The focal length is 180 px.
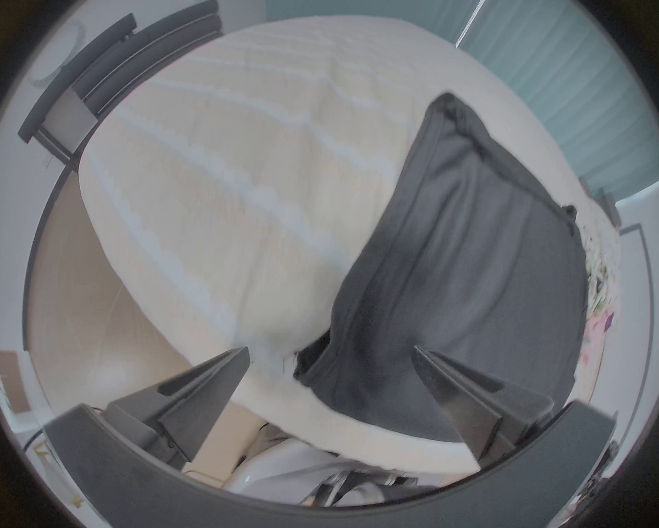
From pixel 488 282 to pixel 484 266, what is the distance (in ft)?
0.047

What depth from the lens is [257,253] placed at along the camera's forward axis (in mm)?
109

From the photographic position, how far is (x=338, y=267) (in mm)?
114

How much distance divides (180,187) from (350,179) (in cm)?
13.4

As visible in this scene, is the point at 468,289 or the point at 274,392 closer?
the point at 274,392

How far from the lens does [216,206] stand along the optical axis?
110mm

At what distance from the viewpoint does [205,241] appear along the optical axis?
0.348ft

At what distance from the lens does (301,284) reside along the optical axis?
0.361 feet

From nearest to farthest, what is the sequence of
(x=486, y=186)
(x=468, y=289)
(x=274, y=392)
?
1. (x=274, y=392)
2. (x=468, y=289)
3. (x=486, y=186)

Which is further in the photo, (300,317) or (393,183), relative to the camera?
(393,183)

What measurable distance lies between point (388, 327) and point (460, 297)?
0.065m

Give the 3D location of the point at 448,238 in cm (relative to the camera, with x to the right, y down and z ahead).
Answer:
(9.4, -2.0, 12.4)

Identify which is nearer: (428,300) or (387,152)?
(428,300)

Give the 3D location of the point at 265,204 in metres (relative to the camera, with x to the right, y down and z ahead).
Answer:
(-0.043, -0.041, 0.115)

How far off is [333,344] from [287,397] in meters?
0.049

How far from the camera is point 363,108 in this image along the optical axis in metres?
0.142

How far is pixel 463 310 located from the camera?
0.115m

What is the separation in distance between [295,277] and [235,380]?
0.067 metres

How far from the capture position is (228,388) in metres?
0.067

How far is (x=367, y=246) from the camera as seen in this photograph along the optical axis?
0.115 meters

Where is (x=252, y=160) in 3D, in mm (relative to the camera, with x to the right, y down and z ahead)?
(-58, -80, 119)

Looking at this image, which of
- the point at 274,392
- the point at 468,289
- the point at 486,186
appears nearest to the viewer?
the point at 274,392

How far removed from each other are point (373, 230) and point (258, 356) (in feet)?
0.370
